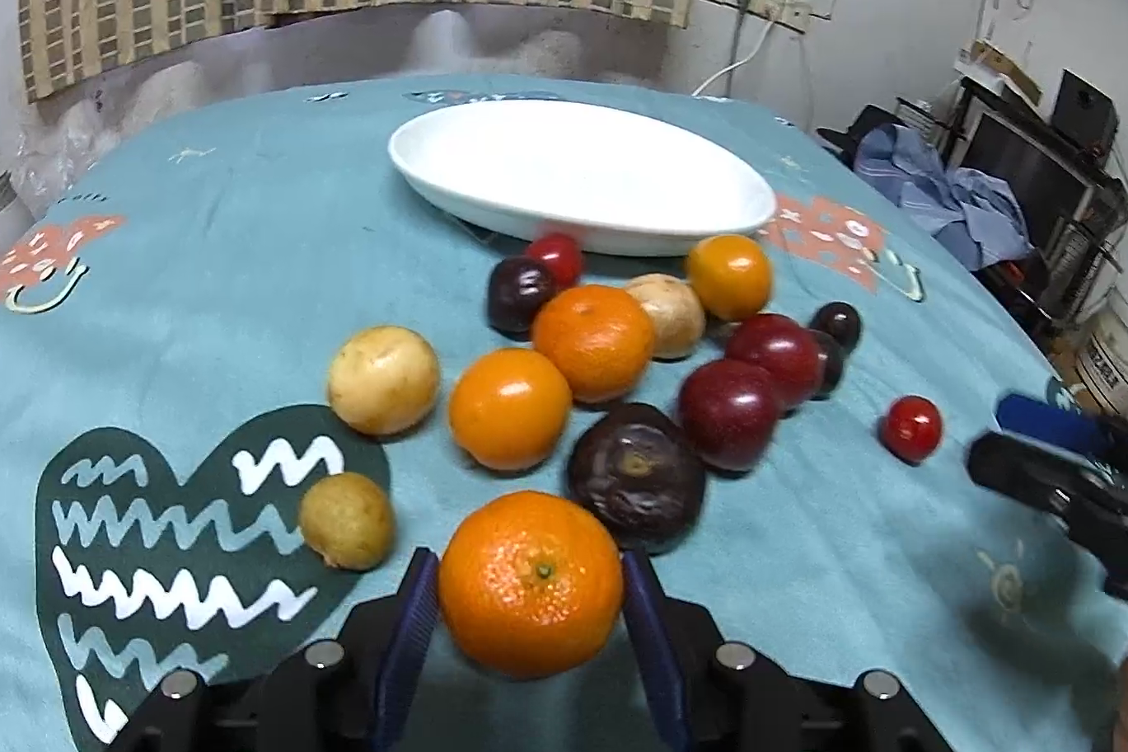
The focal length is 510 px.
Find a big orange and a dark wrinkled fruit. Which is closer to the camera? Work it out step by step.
Big orange: at (531, 585), depth ≈ 10.3 cm
Dark wrinkled fruit: at (636, 473), depth ≈ 14.8 cm
Compare the depths: 10.3 < 14.8
Answer: big orange
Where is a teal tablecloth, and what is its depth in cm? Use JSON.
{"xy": [216, 237], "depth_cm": 24.5}
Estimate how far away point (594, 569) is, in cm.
10.8
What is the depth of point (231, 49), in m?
0.693
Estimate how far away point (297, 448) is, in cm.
16.2
